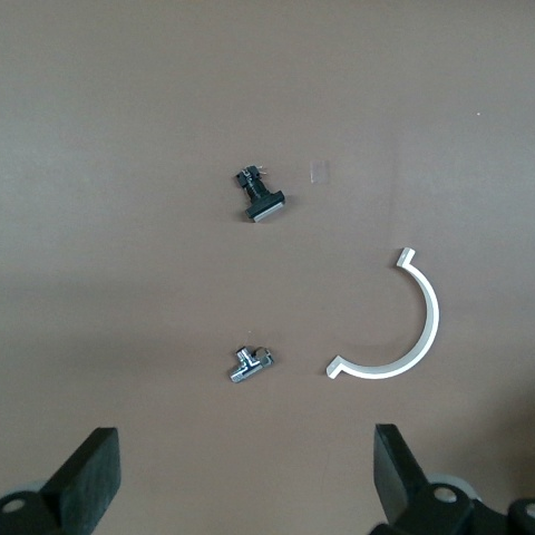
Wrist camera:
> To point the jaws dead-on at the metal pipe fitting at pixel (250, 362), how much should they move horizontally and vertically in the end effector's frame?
2.4cm left, 8.7cm down
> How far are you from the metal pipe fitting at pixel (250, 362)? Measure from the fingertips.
39.1cm
